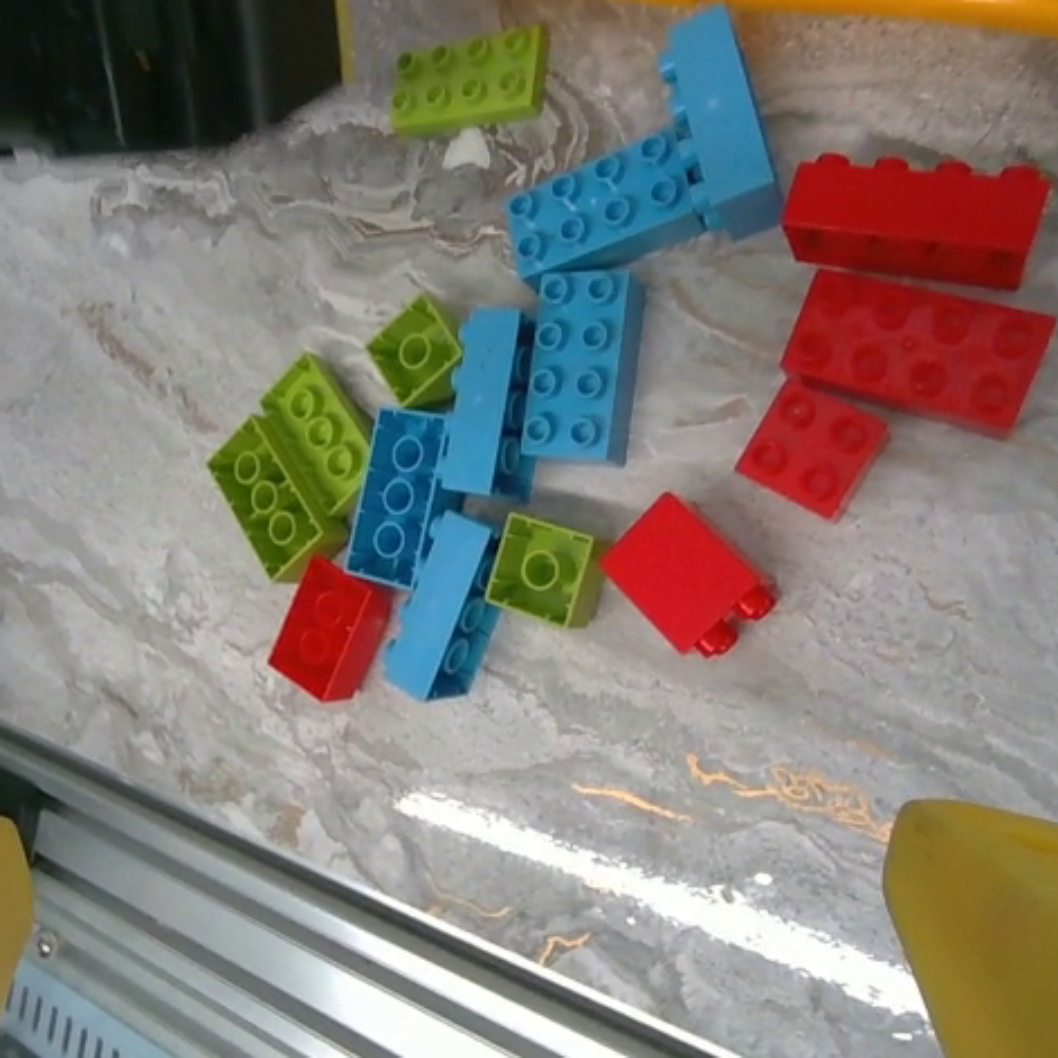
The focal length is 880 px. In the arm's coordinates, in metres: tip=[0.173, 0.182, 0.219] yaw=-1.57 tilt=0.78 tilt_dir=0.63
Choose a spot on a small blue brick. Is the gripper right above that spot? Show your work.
Small blue brick: pixel (403, 497)
Going straight down, the gripper lands at: (793, 726)
Error right in the image ≈ -0.128 m
Error up in the image ≈ 0.082 m
Image right, in the arm's axes = (cos(yaw), sin(yaw)) = (cos(-1.57), sin(-1.57)) = (0.001, -1.000)
Image up, in the arm's axes = (-sin(yaw), cos(yaw)) = (1.000, 0.001)
Move = error right × image right + error up × image up = -0.128 × (0.001, -1.000) + 0.082 × (1.000, 0.001) = (0.082, 0.128) m
Target = tip + move = (0.173, 0.182) + (0.082, 0.128) = (0.255, 0.310) m
Distance to move = √(0.082² + 0.128²) = 0.152 m
Lined up (within 0.02 m)? 0.152 ≥ 0.02, so no
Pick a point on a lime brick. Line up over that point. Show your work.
Lime brick: pixel (486, 79)
Going straight down, the gripper lands at: (793, 726)
Error right in the image ≈ -0.089 m
Error up in the image ≈ 0.241 m
Image right, in the arm's axes = (cos(yaw), sin(yaw)) = (cos(-1.57), sin(-1.57)) = (0.001, -1.000)
Image up, in the arm's axes = (-sin(yaw), cos(yaw)) = (1.000, 0.001)
Move = error right × image right + error up × image up = -0.089 × (0.001, -1.000) + 0.241 × (1.000, 0.001) = (0.241, 0.089) m
Target = tip + move = (0.173, 0.182) + (0.241, 0.089) = (0.414, 0.271) m
Distance to move = √(0.241² + 0.089²) = 0.257 m
Lined up already (within 0.02 m)? 0.257 ≥ 0.02, so no
